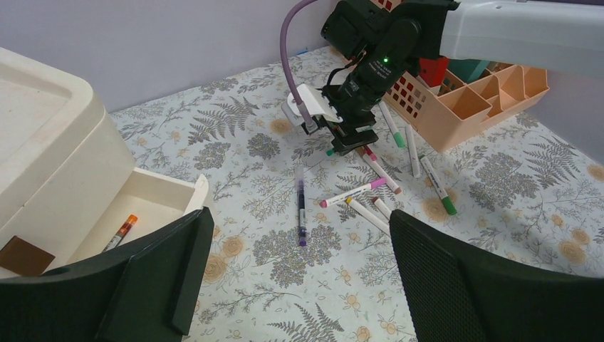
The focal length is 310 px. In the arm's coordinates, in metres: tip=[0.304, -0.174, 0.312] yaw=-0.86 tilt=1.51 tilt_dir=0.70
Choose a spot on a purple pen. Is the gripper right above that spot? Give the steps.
Purple pen: at (300, 167)
Spot straight below the gripper: (282, 328)
Offset right in the picture: about 0.023 m
Offset up in the picture: about 0.255 m
Picture right, in the arm's axes = (cos(yaw), sin(yaw)) = (cos(-0.86), sin(-0.86)) = (0.652, -0.758)
Picture up, in the arm's axes = (-sin(yaw), cos(yaw)) = (0.758, 0.652)
Move = offset right * picture right + offset up * picture up = 0.023 * (0.652, -0.758) + 0.255 * (0.758, 0.652) = (0.208, 0.149) m
Goal = tip + move = (0.304, -0.174) + (0.208, 0.149) = (0.512, -0.025) m
Distance to move = sqrt(0.208^2 + 0.149^2) = 0.256 m
Lined up (within 0.02 m)? 0.256 >= 0.02, so no
